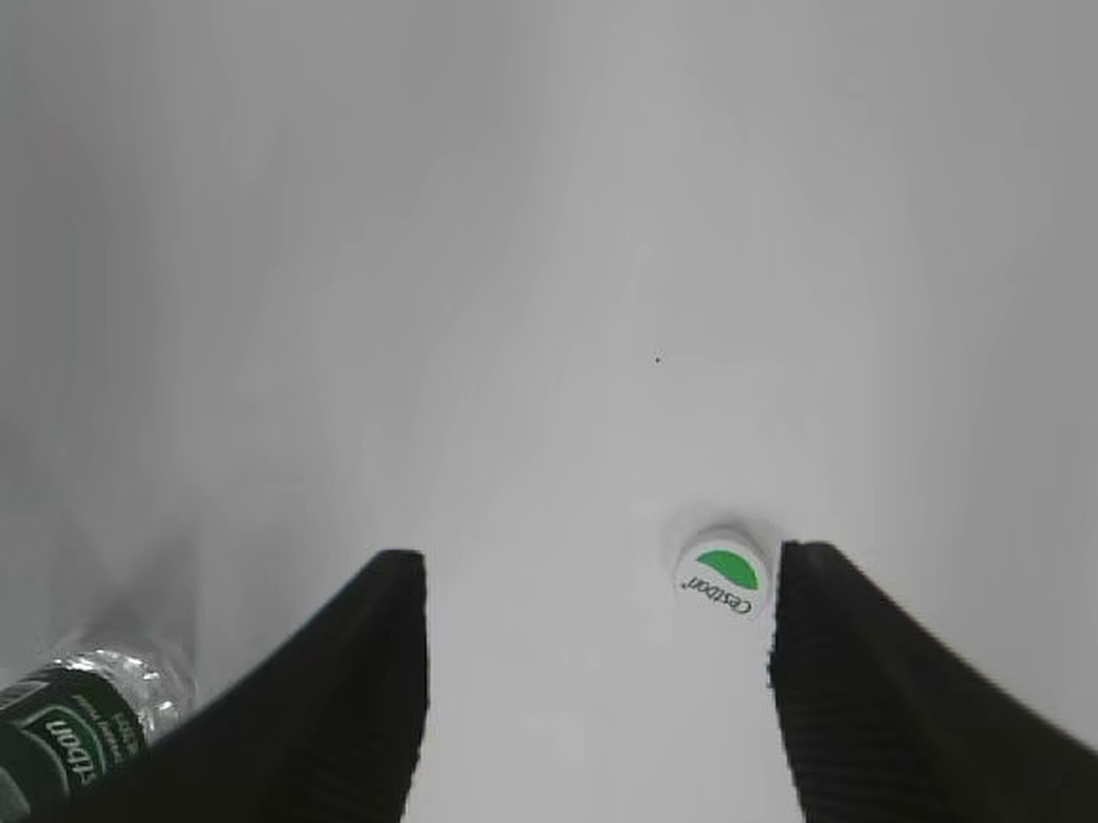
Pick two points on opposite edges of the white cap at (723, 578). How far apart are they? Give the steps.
Physical size ≈ 2.8 cm
Edges: (718, 610), (731, 528)
Apparent size = √((731 - 718)² + (610 - 528)²) = 83 px
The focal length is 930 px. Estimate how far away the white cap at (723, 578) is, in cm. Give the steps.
Distance from the camera = focal length × physical size / apparent size = 930 × 2.8 / 83 = 31.4 cm
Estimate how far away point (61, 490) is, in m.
0.352
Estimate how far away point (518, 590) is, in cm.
32.7
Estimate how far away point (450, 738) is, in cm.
34.0
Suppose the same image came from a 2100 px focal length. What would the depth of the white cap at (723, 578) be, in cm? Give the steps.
Distance from the camera = focal length × physical size / apparent size = 2100 × 2.8 / 83 = 70.8 cm
